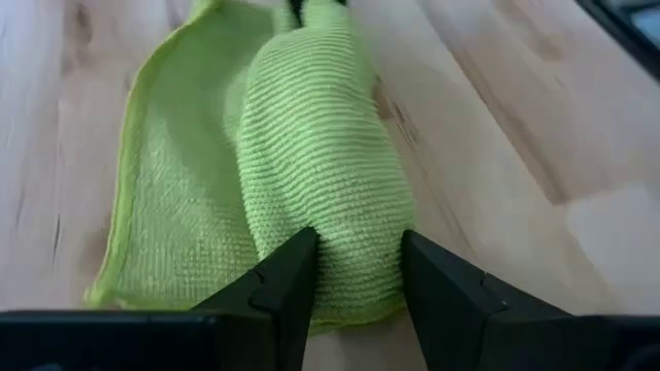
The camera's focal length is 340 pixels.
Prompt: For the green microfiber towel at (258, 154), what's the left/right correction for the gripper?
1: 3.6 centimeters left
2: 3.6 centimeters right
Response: 1: 3.6 centimeters left

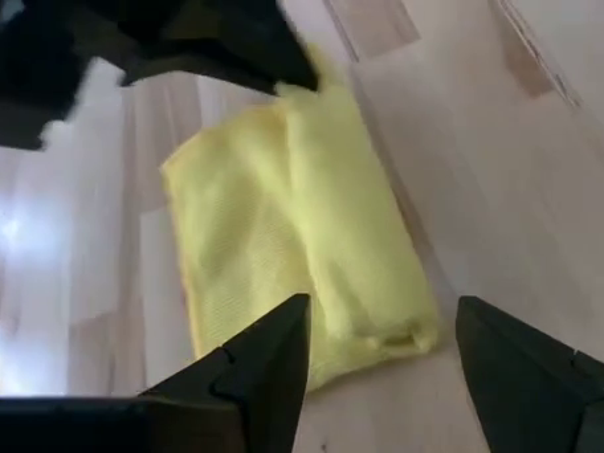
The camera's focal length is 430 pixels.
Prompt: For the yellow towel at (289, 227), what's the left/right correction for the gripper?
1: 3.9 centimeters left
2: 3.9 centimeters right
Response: 1: 3.9 centimeters left

